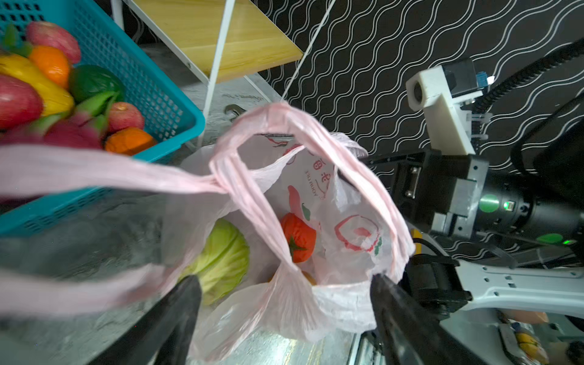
Q: If y increases upward from the bottom of the image, is the y of the orange vegetable near (128, 141) minus the y of the green cabbage near (220, 266) positive or negative?
(A) negative
(B) positive
A: (B) positive
Q: Would the orange vegetable near (128, 141) get closer to the centre if the camera's view shifted right?
(A) yes
(B) no
A: (B) no
Q: Would shifting the orange vegetable near (128, 141) to the right, in the camera's view, reduce its clearance from the green cabbage near (220, 266)?
(A) yes
(B) no
A: (A) yes
